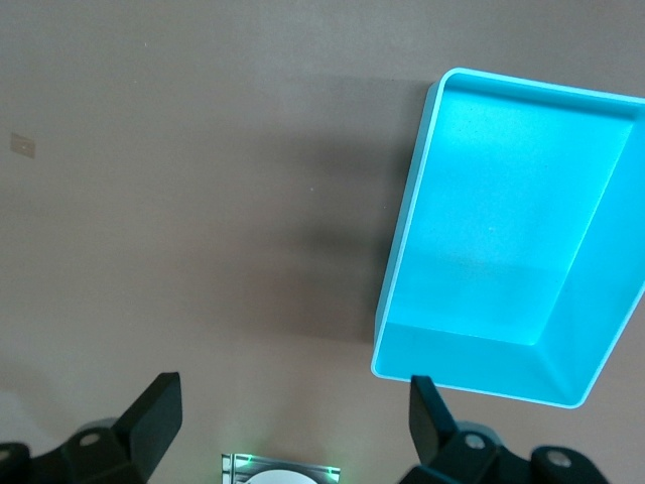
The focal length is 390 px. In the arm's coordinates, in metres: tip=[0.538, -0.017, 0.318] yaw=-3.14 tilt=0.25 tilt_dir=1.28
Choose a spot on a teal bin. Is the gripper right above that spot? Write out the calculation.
Teal bin: at (511, 292)
Going straight down, the gripper lands at: (332, 199)
Offset right in the picture ≈ 0.227 m
Offset up in the picture ≈ -0.118 m
Picture right, in the arm's axes = (cos(yaw), sin(yaw)) = (cos(-3.14), sin(-3.14)) = (-1.000, -0.002)
Picture up, in the arm's axes = (-sin(yaw), cos(yaw)) = (0.002, -1.000)
Move = offset right × picture right + offset up × picture up = 0.227 × (-1.000, -0.002) + (-0.118) × (0.002, -1.000) = (-0.227, 0.118) m
Goal = tip + move = (0.538, -0.017) + (-0.227, 0.118) = (0.311, 0.101) m
Length of the move = √((-0.227)² + 0.118²) = 0.256 m
Lined up (within 0.02 m)? 0.256 ≥ 0.02, so no
